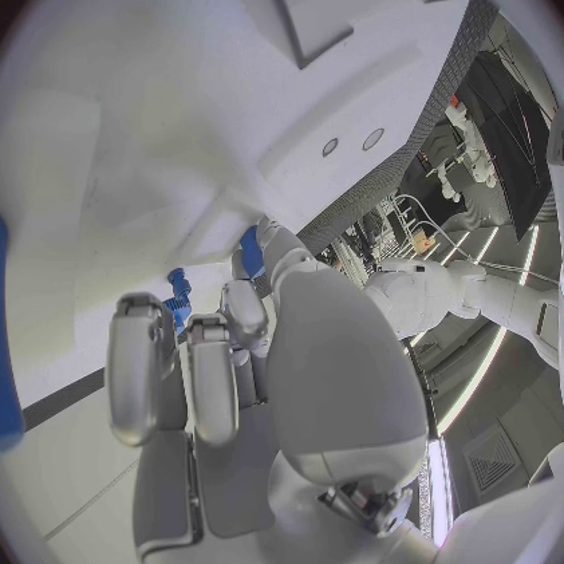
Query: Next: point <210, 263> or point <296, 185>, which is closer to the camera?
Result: point <296, 185>
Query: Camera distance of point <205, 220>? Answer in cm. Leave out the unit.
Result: 10.0
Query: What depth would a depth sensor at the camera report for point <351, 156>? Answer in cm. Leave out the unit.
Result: 13.4
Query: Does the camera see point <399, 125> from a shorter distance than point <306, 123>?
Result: nope
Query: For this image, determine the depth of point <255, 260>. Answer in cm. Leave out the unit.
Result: 13.4
